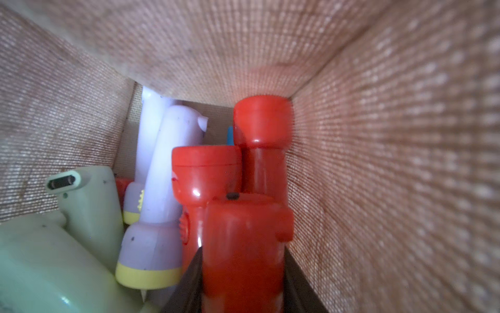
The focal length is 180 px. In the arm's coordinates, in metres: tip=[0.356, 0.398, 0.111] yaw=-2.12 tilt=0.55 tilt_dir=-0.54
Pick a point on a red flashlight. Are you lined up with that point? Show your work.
Red flashlight: at (244, 224)
Going straight down, the gripper lands at: (244, 256)
Gap right in the picture ≈ 0.000 m
Gap up in the picture ≈ 0.025 m
Picture right, in the arm's axes = (cos(yaw), sin(yaw)) = (cos(-2.12), sin(-2.12)) = (-0.522, -0.853)
Picture up, in the arm's axes = (-sin(yaw), cos(yaw)) = (0.853, -0.522)
Move = gap right * picture right + gap up * picture up = 0.000 * (-0.522, -0.853) + 0.025 * (0.853, -0.522) = (0.021, -0.013) m
Goal = tip + move = (0.356, 0.398) + (0.021, -0.013) = (0.377, 0.385) m
Length of the move = sqrt(0.021^2 + (-0.013)^2) = 0.025 m
Lined up (within 0.02 m)? 0.025 >= 0.02, so no
